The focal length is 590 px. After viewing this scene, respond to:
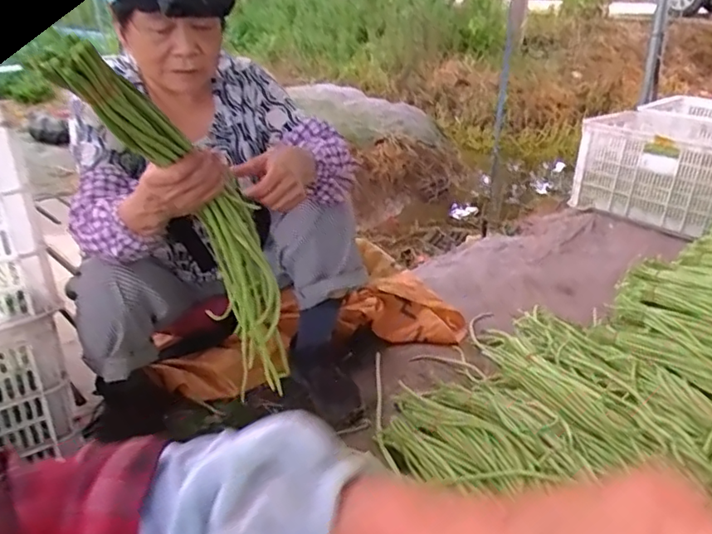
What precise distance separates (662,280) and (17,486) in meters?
1.278

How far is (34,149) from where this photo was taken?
7.580 feet

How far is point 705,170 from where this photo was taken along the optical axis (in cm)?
182.4

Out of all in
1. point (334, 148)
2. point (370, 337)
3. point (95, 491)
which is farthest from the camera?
point (370, 337)

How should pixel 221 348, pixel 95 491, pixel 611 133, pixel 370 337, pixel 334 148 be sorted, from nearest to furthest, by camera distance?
1. pixel 95 491
2. pixel 334 148
3. pixel 221 348
4. pixel 370 337
5. pixel 611 133

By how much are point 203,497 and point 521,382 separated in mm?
979

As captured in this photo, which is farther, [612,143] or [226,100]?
[612,143]

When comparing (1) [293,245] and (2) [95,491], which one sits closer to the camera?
(2) [95,491]

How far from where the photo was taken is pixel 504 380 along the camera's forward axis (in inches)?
45.19

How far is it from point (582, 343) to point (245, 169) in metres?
0.784

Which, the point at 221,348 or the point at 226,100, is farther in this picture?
the point at 221,348

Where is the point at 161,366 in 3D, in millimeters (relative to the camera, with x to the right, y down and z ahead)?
(-385, 198, 1159)

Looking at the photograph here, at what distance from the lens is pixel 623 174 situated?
79.25 inches

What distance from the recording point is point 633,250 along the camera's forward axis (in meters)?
1.804

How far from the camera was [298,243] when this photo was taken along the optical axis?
1093 mm

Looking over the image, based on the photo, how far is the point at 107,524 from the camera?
0.826ft

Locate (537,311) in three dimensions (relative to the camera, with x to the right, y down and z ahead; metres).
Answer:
(0.425, 0.104, 1.374)

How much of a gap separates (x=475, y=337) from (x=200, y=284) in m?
0.673

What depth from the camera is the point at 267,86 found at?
1.167 metres

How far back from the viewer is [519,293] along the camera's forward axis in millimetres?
1710

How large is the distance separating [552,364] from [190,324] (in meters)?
0.758

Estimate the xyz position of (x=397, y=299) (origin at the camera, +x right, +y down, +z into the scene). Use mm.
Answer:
(97, 77, 1383)

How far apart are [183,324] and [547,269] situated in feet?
3.486
